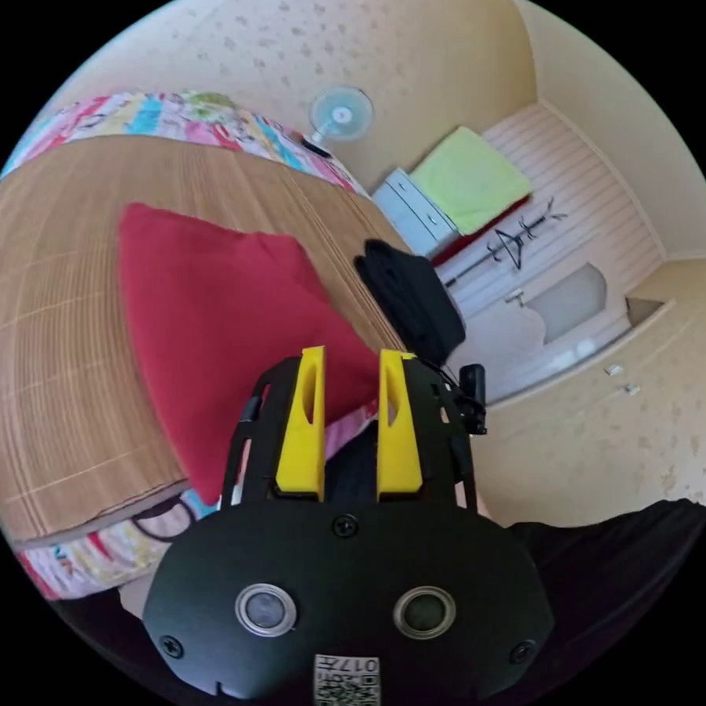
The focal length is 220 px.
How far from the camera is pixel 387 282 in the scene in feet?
1.917

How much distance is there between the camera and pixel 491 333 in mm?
2134

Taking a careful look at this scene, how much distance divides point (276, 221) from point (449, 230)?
1.914m

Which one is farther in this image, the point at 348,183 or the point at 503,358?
the point at 503,358

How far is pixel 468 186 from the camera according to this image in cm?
166.6

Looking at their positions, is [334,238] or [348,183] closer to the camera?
[334,238]

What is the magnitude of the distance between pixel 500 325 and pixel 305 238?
228.9cm

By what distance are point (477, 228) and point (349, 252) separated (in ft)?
6.382

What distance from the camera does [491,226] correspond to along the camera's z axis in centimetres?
182.0

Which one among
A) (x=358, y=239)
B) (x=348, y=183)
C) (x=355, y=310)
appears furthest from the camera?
(x=348, y=183)

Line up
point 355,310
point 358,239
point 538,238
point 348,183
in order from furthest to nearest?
point 538,238, point 348,183, point 358,239, point 355,310

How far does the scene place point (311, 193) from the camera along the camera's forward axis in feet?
2.252

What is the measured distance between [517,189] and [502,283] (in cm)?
99.8

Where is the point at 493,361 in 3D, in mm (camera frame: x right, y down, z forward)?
(1580, 91, 2193)

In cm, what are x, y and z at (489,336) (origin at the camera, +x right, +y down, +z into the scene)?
(149.7, -18.6, 215.0)

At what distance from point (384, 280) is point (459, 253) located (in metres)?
2.096

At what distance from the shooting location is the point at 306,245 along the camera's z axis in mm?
506

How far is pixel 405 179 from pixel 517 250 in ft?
4.544

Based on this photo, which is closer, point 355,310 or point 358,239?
point 355,310

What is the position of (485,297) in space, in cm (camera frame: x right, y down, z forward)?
(142.4, -60.3, 208.1)

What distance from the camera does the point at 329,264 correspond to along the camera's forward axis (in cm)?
52.8

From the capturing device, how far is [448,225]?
178.5 centimetres

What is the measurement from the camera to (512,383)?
211.6 centimetres
